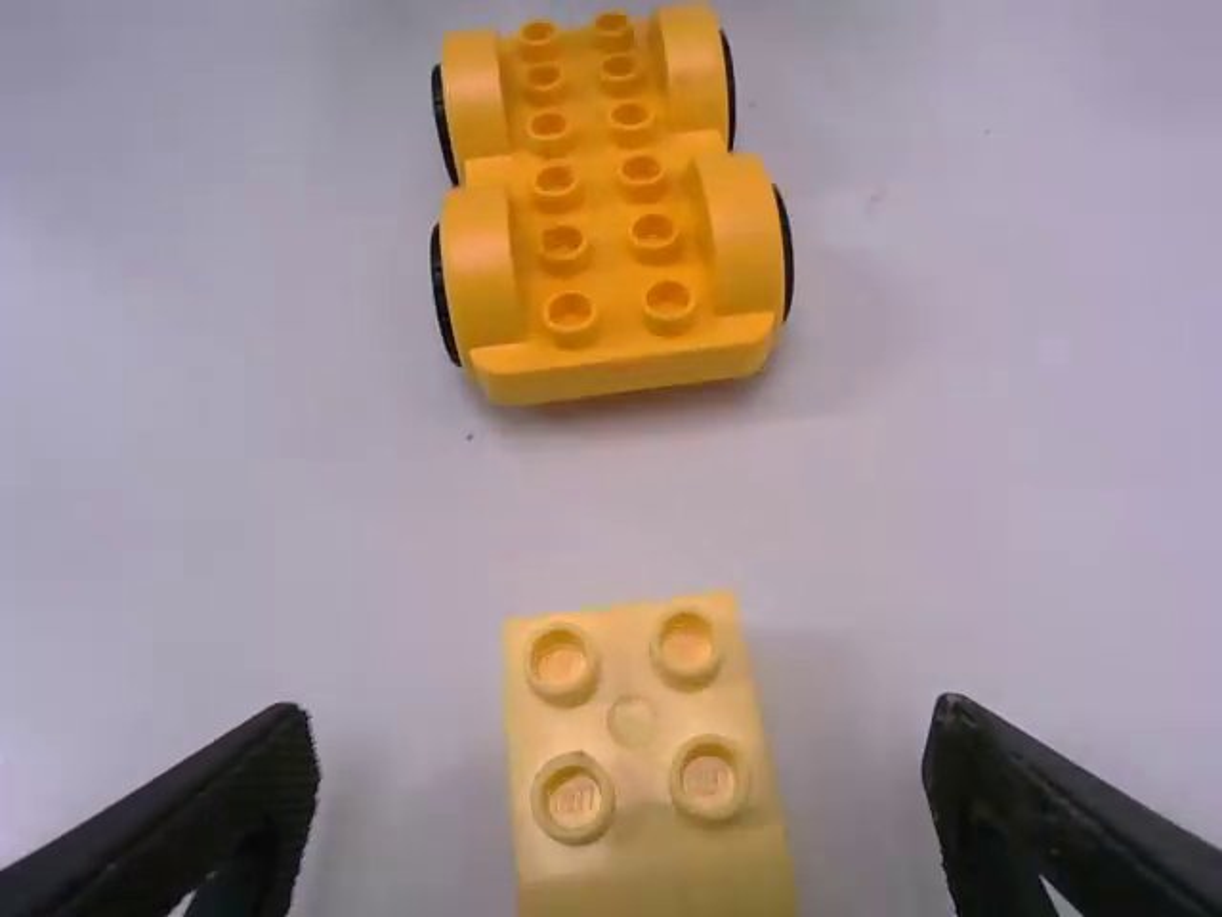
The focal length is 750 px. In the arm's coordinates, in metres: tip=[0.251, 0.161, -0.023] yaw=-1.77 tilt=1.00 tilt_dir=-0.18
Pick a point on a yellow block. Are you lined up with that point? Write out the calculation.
Yellow block: at (642, 784)
Where the gripper would land, going straight down: (618, 742)
Gap right in the image ≈ 0.003 m
Gap up in the image ≈ -0.005 m
Image right, in the arm's axes = (cos(yaw), sin(yaw)) = (cos(-1.77), sin(-1.77)) = (-0.198, -0.980)
Image up, in the arm's axes = (-sin(yaw), cos(yaw)) = (0.980, -0.198)
Move = gap right × image right + gap up × image up = 0.003 × (-0.198, -0.980) + (-0.005) × (0.980, -0.198) = (-0.005, -0.002) m
New position = tip + move = (0.251, 0.161) + (-0.005, -0.002) = (0.246, 0.159) m
Length of the move = √((-0.005)² + (-0.002)²) = 0.005 m
Lined up (within 0.02 m)? 0.005 < 0.02, so yes
